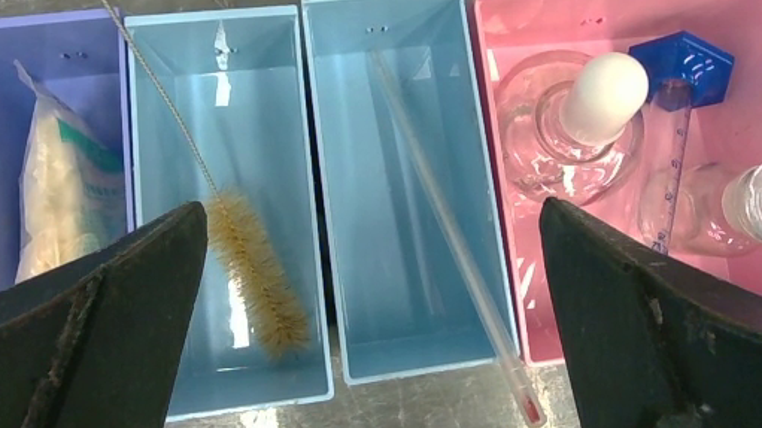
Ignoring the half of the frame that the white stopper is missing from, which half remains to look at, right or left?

right

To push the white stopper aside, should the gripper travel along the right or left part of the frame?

right

